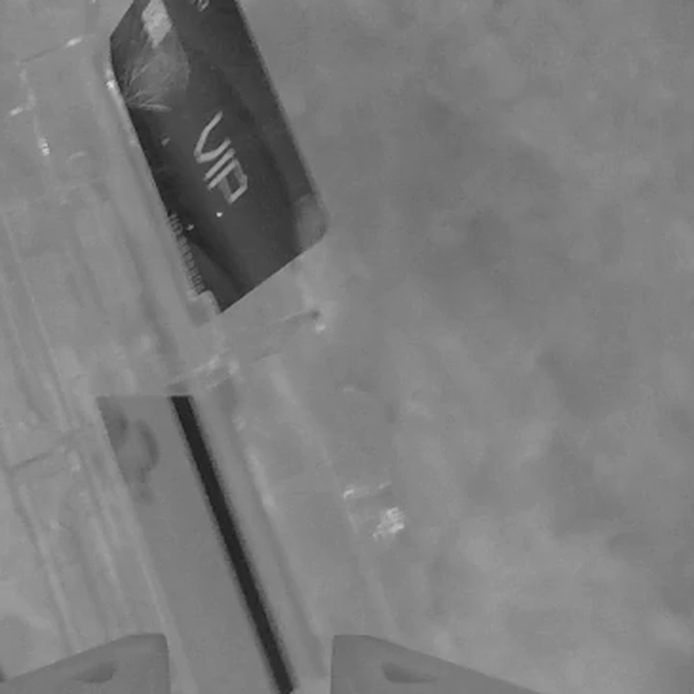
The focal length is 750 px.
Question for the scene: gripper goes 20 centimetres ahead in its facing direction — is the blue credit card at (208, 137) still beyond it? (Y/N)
N
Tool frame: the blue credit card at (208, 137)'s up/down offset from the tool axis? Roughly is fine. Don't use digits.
up five centimetres
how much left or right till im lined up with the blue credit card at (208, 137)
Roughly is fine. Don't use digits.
left one centimetre
